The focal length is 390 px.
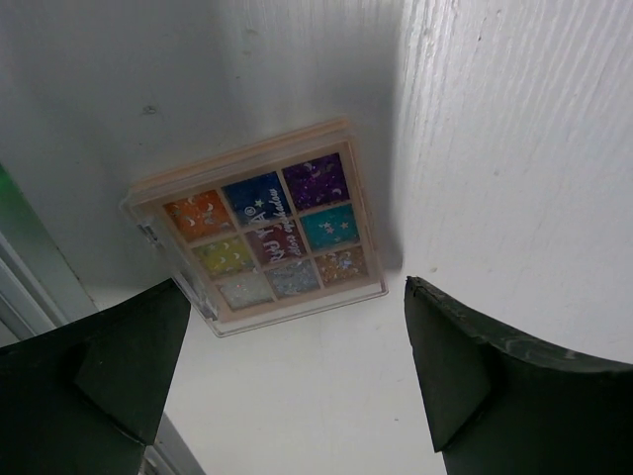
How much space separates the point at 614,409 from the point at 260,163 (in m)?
0.096

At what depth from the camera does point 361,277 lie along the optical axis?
0.152 meters

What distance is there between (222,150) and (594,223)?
5.72 inches

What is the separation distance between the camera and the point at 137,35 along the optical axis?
3.63 inches

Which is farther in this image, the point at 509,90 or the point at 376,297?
the point at 376,297

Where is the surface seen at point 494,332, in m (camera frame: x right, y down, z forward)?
(0.042, 0.021, 0.089)

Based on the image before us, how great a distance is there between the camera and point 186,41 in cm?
9.4

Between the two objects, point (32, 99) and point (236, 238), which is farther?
point (236, 238)

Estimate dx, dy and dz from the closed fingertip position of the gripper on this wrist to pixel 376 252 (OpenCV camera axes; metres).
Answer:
(0.031, -0.012, -0.003)

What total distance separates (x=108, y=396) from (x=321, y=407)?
0.160 metres

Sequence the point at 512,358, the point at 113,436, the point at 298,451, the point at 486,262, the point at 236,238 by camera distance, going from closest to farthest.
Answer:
the point at 512,358 → the point at 113,436 → the point at 236,238 → the point at 486,262 → the point at 298,451

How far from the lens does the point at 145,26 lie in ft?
0.299

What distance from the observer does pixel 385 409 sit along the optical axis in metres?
0.239

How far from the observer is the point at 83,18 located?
8.9cm

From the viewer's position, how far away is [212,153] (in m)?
0.115

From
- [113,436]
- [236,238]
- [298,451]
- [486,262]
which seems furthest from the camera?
[298,451]

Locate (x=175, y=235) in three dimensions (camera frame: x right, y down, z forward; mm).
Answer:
(-44, -2, 127)

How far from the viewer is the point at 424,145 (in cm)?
12.1

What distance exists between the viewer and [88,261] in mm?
136

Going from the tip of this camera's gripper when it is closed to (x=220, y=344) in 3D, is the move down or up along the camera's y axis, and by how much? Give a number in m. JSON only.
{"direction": "down", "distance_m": 0.030}

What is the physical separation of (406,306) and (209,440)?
6.63 inches

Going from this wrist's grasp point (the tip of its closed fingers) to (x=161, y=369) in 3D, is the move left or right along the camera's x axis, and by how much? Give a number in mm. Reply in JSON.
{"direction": "left", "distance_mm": 41}

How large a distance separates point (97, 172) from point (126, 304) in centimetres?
4.0

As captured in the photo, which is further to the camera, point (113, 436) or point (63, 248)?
point (63, 248)

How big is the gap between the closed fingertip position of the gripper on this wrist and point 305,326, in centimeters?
3.3

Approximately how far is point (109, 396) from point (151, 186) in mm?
60

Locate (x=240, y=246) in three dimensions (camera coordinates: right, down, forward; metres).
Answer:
(-0.023, 0.002, 0.133)
